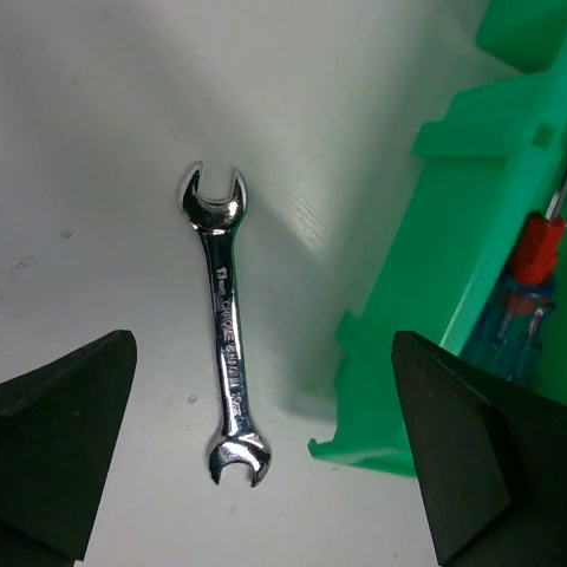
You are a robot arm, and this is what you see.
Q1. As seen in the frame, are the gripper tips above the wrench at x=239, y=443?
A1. yes

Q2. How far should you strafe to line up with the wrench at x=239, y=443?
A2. left by 1.5 centimeters

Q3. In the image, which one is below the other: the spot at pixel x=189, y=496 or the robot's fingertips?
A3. the spot at pixel x=189, y=496

